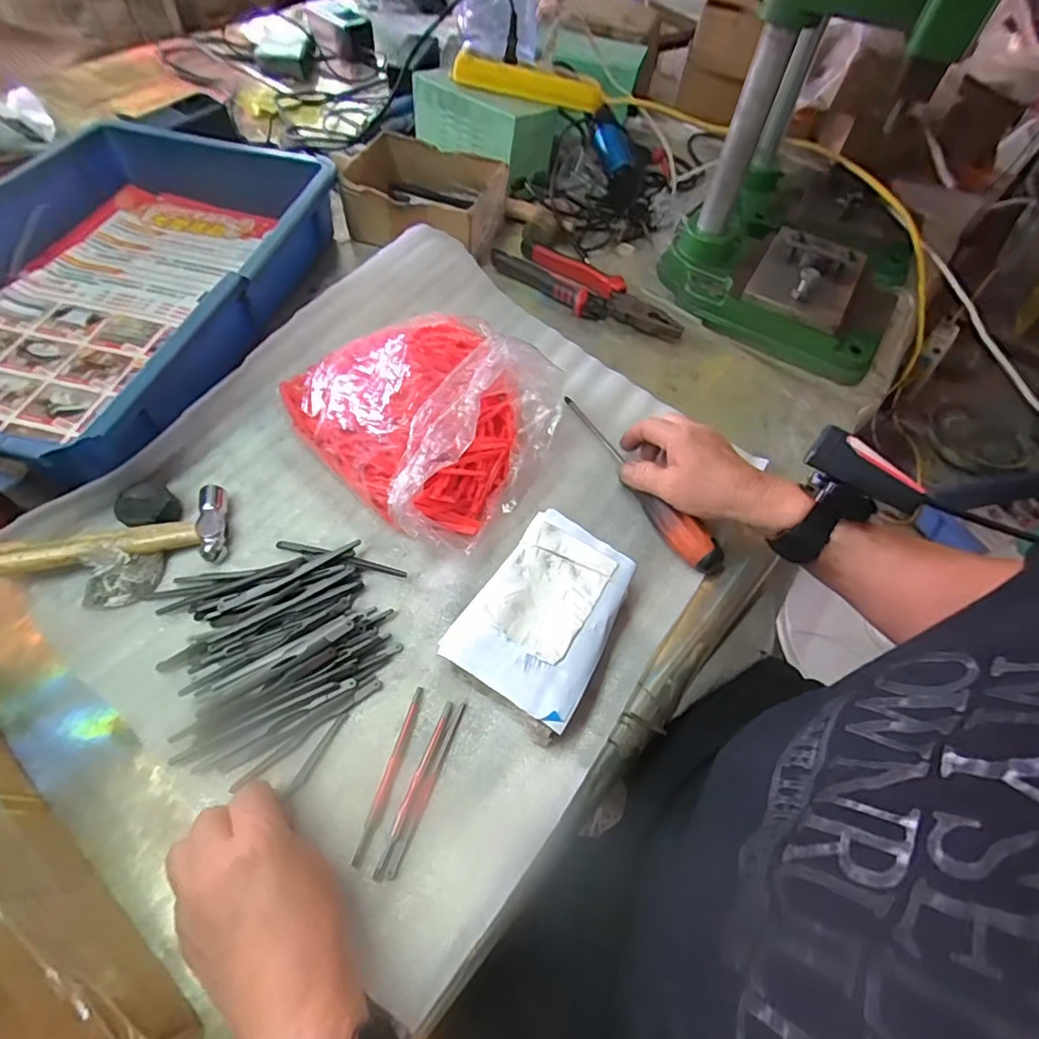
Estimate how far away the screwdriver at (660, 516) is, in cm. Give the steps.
Opposite edges: (572, 398), (691, 568)
Physical size across the view ≈ 17.8 cm
Size in the image = √((691 − 572)² + (568 − 398)²) = 208 px
Focal length ≈ 540 px
Depth = focal length × physical size / size in the image = 540 × 17.8 / 208 = 46.2 cm
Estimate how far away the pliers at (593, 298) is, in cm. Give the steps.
Opposite edges: (499, 249), (659, 339)
Physical size across the view ≈ 20.2 cm
Size in the image = √((659 − 499)² + (339 − 249)²) = 184 px
Depth = focal length × physical size / size in the image = 540 × 20.2 / 184 = 59.3 cm
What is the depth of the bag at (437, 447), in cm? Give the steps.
Opposite edges: (344, 344), (509, 510)
Physical size across the view ≈ 18.7 cm
Size in the image = √((509 − 344)² + (510 − 344)²) = 234 px
Depth = focal length × physical size / size in the image = 540 × 18.7 / 234 = 43.2 cm
